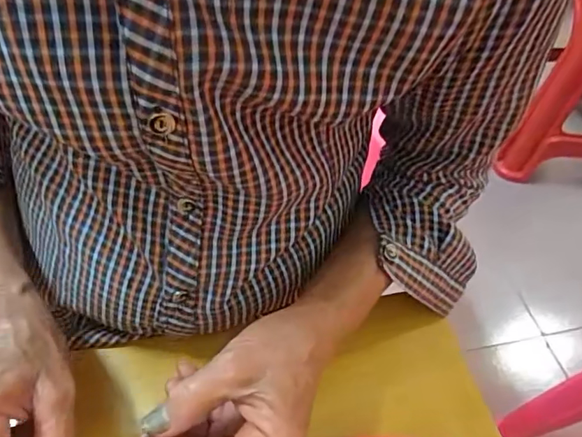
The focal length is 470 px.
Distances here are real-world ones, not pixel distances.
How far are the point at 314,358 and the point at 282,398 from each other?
3.2 centimetres

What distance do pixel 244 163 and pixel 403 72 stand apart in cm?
9.0

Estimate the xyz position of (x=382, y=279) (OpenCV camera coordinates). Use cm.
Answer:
(6.1, 4.3, 33.0)

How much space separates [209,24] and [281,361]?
0.173m

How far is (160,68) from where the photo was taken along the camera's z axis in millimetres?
195

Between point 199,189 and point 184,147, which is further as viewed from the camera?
point 199,189

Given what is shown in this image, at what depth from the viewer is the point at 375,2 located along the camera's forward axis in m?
0.209

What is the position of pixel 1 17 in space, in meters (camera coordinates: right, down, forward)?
(-0.120, -0.082, 0.192)

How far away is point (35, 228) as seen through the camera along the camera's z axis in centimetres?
35.1

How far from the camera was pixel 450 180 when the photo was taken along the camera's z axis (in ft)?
1.270

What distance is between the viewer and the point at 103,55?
0.663ft

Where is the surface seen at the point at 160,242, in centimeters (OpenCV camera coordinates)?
(-8.6, 1.6, 30.3)

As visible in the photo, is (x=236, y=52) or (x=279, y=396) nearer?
(x=236, y=52)

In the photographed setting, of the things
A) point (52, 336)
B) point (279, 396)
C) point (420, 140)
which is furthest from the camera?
point (420, 140)

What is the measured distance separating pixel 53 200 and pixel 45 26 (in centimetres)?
15.1

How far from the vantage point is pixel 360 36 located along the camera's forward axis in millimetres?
222

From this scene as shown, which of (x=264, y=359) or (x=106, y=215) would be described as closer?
(x=264, y=359)

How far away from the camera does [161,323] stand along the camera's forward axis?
32.8 centimetres

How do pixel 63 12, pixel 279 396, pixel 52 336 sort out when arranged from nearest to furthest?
1. pixel 63 12
2. pixel 279 396
3. pixel 52 336

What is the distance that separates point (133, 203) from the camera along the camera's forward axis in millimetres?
295

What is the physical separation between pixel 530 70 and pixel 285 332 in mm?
210

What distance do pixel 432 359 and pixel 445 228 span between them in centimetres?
10.8

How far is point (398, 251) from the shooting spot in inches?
13.45
